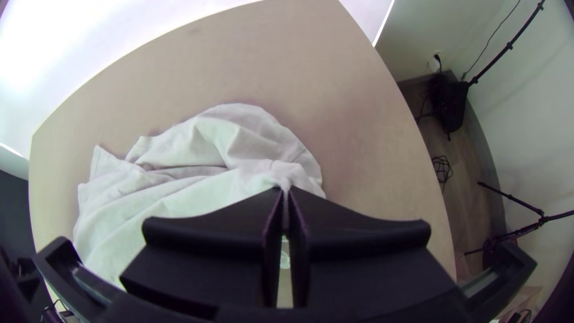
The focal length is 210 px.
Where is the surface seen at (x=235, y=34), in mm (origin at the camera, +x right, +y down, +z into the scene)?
(-93, -187, 338)

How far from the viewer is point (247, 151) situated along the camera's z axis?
0.218 meters

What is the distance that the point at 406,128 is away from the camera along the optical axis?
0.269m

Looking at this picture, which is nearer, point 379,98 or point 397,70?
point 379,98

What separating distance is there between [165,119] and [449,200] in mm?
1542

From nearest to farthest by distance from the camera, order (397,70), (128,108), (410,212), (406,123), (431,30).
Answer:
(410,212) < (406,123) < (128,108) < (431,30) < (397,70)

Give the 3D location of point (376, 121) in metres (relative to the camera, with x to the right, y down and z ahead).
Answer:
(0.129, -0.021, 0.274)

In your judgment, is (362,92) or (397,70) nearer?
(362,92)

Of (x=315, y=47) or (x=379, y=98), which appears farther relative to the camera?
(x=315, y=47)

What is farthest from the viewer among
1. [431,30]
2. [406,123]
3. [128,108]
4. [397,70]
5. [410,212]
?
[397,70]

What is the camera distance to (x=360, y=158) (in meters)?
0.259

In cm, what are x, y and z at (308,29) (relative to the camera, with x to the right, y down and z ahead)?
(4.1, -19.5, 33.5)

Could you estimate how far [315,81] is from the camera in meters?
0.298

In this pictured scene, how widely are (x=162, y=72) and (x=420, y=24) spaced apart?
3.031ft

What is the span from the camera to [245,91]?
29.8 centimetres

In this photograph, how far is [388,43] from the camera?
28.78 inches

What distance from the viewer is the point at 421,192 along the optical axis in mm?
239

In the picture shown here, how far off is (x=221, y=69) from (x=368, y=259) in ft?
1.092

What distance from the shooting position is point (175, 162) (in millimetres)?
230

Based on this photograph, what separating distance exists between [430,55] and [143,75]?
131.5 centimetres

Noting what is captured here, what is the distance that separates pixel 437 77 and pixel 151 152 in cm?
164.4

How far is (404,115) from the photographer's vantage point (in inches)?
10.87

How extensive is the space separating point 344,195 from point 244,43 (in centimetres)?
29.1
